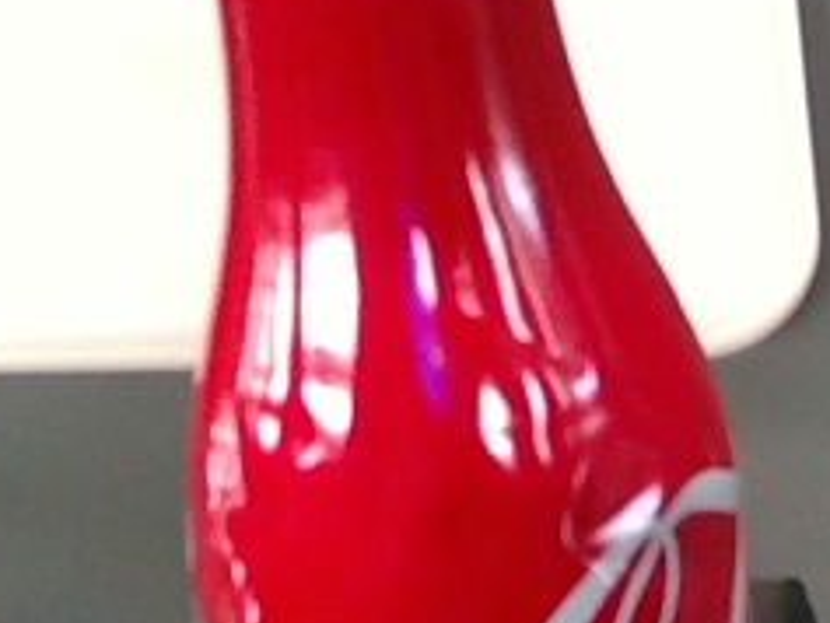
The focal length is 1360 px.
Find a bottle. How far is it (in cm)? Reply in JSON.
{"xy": [464, 481], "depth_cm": 9.8}
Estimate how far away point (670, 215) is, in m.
0.333
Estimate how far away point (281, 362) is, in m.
0.102
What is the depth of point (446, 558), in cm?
9.8
